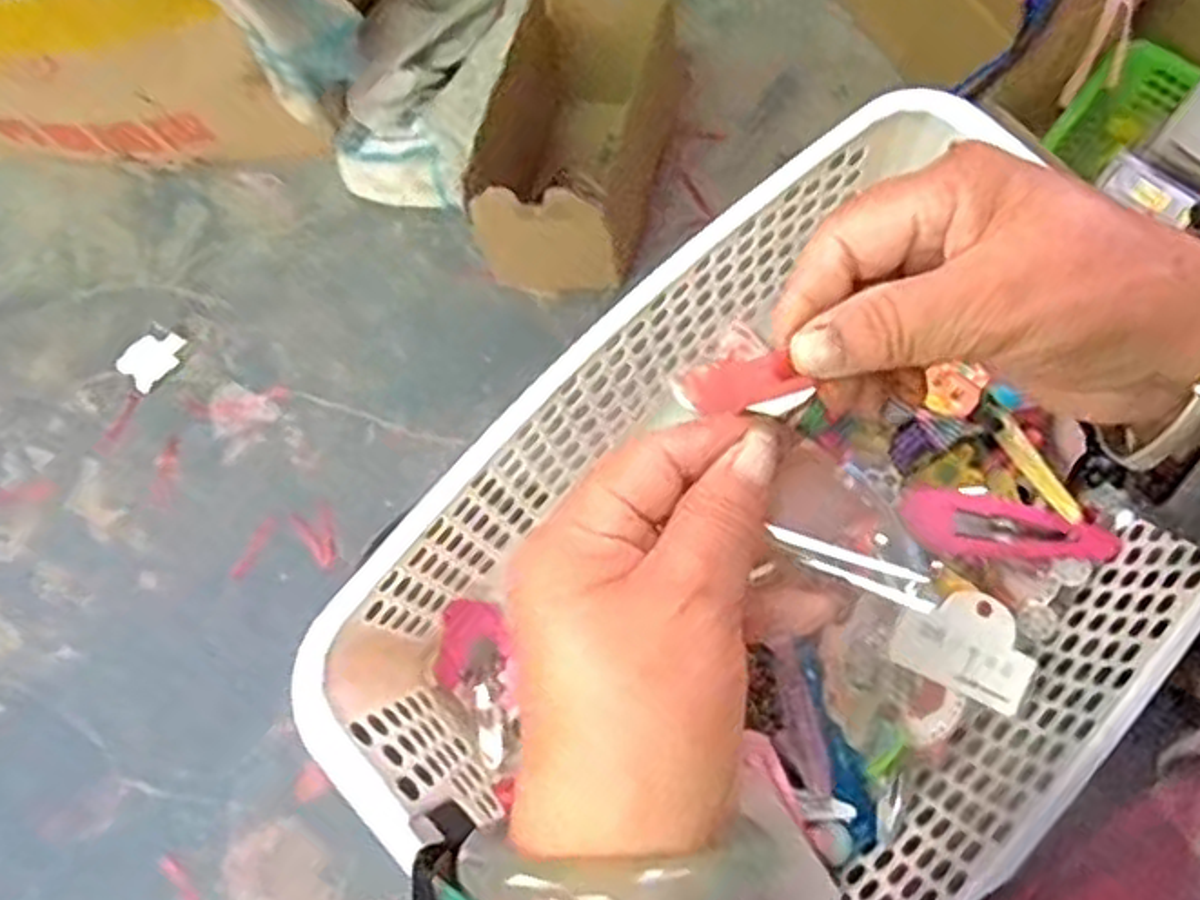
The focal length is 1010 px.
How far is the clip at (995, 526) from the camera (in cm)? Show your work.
Edge pixels: (902, 519), (1119, 544)
Physical span ≈ 8.3 cm
Span in the image = √((1119 − 902)² + (544 − 519)²) = 218 px
Distance = focal length × physical span / span in the image = 1010 × 8.3 / 218 = 38.5 cm
